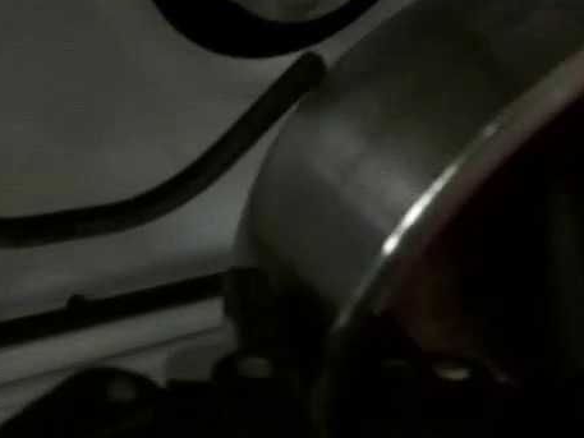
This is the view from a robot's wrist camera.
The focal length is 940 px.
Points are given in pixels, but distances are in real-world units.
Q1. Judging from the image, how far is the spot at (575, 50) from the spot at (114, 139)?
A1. 0.133 m

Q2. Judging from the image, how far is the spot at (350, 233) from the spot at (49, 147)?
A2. 0.113 m

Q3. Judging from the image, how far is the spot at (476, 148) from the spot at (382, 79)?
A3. 0.028 m

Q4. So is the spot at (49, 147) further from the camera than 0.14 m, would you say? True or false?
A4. true

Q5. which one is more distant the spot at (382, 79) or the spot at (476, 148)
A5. the spot at (382, 79)

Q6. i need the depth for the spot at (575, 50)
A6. 0.147 m

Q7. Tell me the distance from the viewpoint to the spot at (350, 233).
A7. 0.146 m

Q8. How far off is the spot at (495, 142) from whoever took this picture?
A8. 0.143 m

